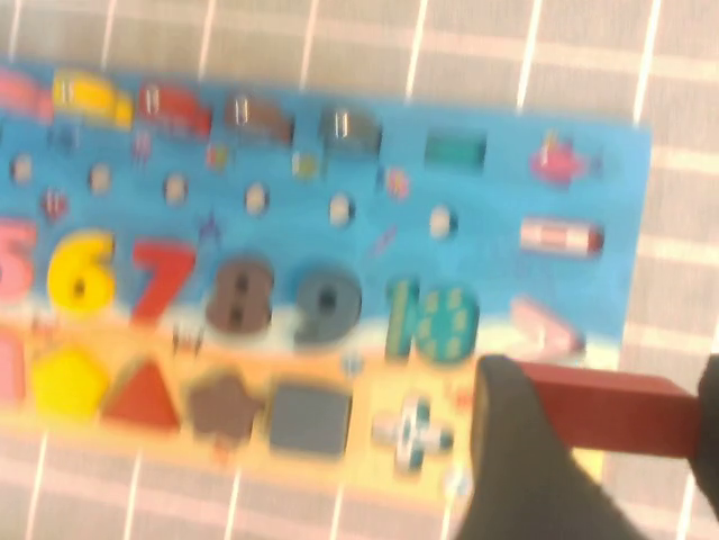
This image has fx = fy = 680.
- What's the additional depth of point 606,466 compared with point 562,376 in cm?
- Point 606,466 is 16.8 centimetres farther back.
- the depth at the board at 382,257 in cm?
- Estimated at 30.6 centimetres.
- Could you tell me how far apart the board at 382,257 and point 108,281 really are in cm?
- Straight line: 13.2 centimetres.
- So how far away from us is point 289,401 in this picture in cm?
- It's roughly 31.2 centimetres from the lens.
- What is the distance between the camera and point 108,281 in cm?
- 32.6 centimetres.
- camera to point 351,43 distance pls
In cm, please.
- The camera is 31.3 centimetres from point 351,43.
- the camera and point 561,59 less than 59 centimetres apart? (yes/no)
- Yes.
